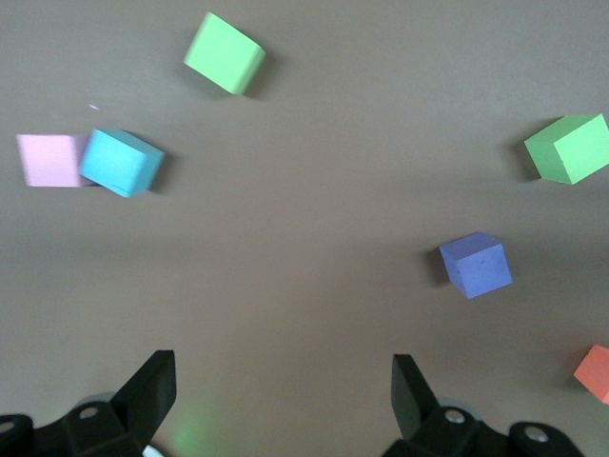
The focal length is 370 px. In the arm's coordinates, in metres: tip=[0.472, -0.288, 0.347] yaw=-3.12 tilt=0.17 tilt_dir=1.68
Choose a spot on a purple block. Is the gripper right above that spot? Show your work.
Purple block: pixel (51, 157)
Where the gripper would land: (295, 212)
Error right in the picture ~ -0.280 m
Error up in the picture ~ 0.085 m
Picture right, in the arm's axes = (cos(yaw), sin(yaw)) = (cos(-3.12), sin(-3.12)) = (-1.000, -0.022)
Picture up, in the arm's axes = (-sin(yaw), cos(yaw)) = (0.022, -1.000)
Move = error right * picture right + error up * picture up = -0.280 * (-1.000, -0.022) + 0.085 * (0.022, -1.000) = (0.282, -0.079) m
Goal = tip + move = (0.472, -0.288) + (0.282, -0.079) = (0.754, -0.367) m
Length of the move = sqrt(0.282**2 + (-0.079)**2) = 0.293 m
Lined up (within 0.02 m)? 0.293 >= 0.02, so no
